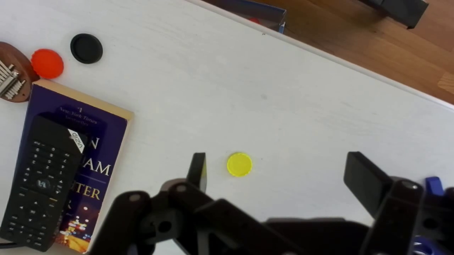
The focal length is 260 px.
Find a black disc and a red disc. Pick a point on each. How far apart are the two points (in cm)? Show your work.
Black disc: at (86, 43), depth ~ 28.0 cm
Red disc: at (46, 58), depth ~ 28.3 cm
Gap across the image ~ 4.7 cm
Depth gap = 28.3 - 28.0 = 0.3 cm
Total distance = sqrt(gap across the image**2 + depth gap**2) = sqrt(4.7**2 + 0.3**2) = 4.7 cm
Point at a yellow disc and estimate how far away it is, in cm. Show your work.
Position in the image: (238, 162)
Opposite edges: (227, 164), (252, 164)
Apparent size = 252 - 227 = 25 px
Real size ~ 3.1 cm
Depth = focal length * real size / apparent size = 260 * 3.1 / 25 = 32.2 cm
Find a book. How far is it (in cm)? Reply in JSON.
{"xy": [89, 115], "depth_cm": 27.8}
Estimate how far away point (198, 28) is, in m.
0.282
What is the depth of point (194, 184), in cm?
12.3
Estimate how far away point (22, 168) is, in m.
0.268
